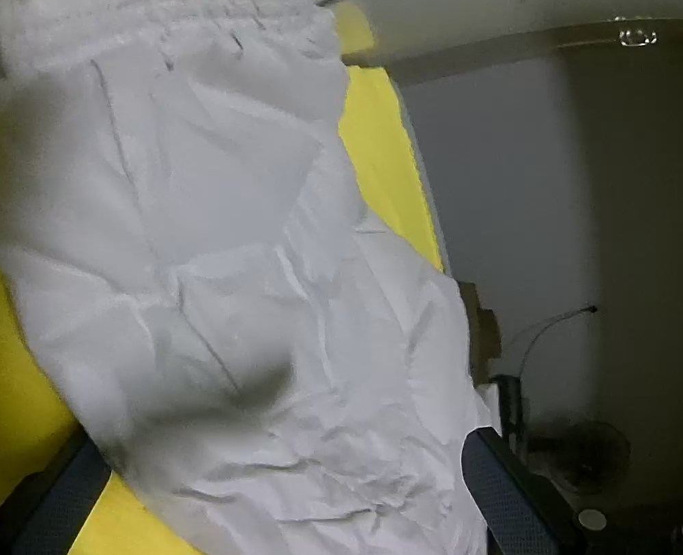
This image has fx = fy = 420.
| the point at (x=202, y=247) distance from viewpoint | 13 centimeters |
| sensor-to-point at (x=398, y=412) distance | 24 centimeters |
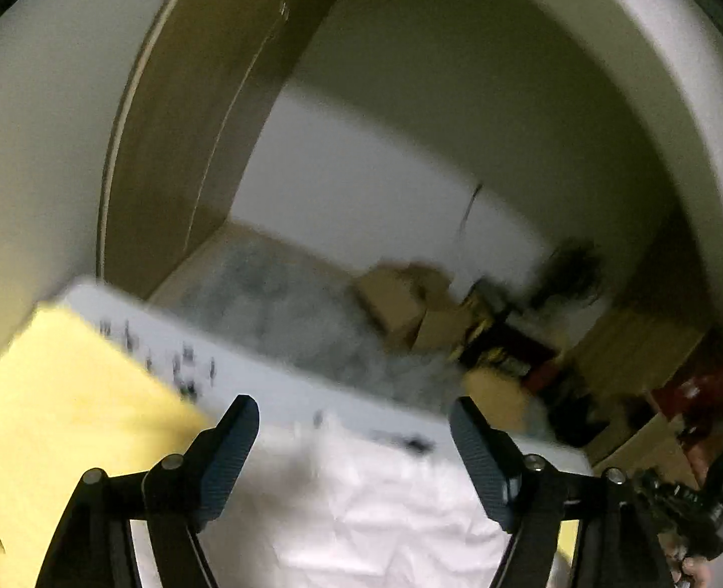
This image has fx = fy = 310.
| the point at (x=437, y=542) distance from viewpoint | 34 centimeters |
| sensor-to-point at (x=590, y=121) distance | 131 centimeters |
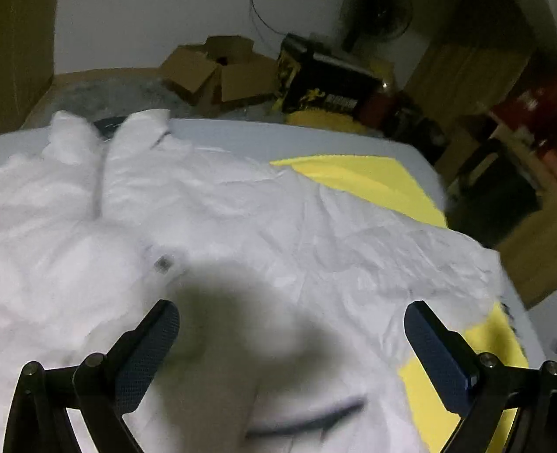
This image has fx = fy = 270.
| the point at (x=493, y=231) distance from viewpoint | 48 centimeters |
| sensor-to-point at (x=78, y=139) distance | 34 centimeters |
